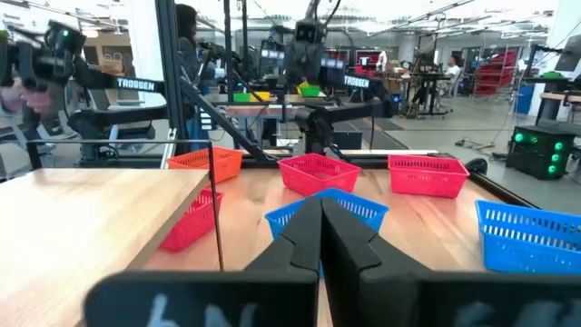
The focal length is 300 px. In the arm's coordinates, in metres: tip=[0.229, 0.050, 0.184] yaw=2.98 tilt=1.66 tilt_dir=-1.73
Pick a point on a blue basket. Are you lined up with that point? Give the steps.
Blue basket: pixel (536, 248)
Spot straight below the gripper: below the picture
Error right in the picture ~ 0.280 m
Error up in the picture ~ 0.214 m
Picture right, in the arm's axes = (cos(yaw), sin(yaw)) = (cos(2.98), sin(2.98)) = (-0.987, 0.161)
Picture up, in the arm's axes = (-sin(yaw), cos(yaw)) = (-0.161, -0.987)
Move = error right * picture right + error up * picture up = 0.280 * (-0.987, 0.161) + 0.214 * (-0.161, -0.987) = (-0.311, -0.166) m
New position = tip + move = (0.229, 0.050) + (-0.311, -0.166) = (-0.082, -0.116) m
Length of the move = sqrt((-0.311)**2 + (-0.166)**2) = 0.353 m
Lined up (within 0.02 m)? 0.353 >= 0.02, so no
